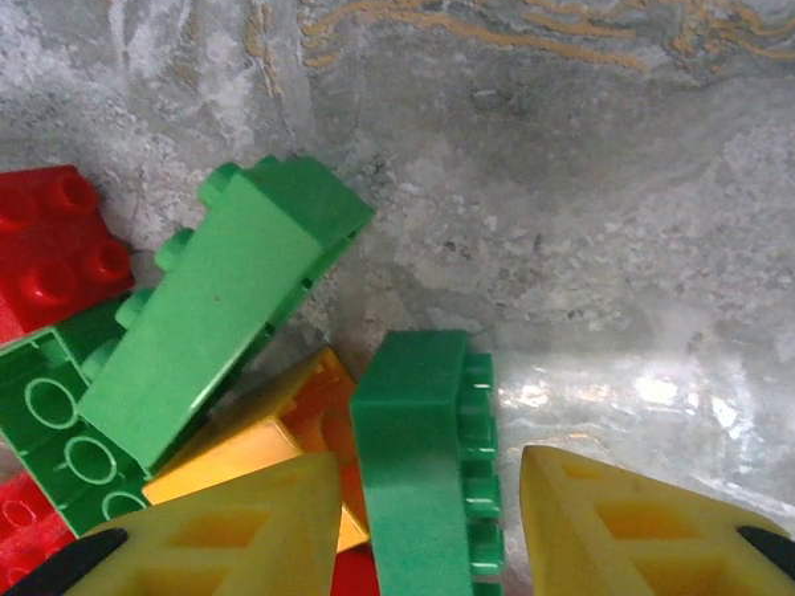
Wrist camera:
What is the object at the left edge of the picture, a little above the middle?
A red toy brick

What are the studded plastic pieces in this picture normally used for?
Building things in play

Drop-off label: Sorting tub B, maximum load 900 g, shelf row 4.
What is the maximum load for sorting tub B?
The maximum load for sorting tub B is 900 g.

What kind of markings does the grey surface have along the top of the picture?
It has wavy orange-brown streaks over mottled grey.

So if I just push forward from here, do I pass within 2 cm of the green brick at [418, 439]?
Yep.

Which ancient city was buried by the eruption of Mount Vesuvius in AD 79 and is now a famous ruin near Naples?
Pompeii

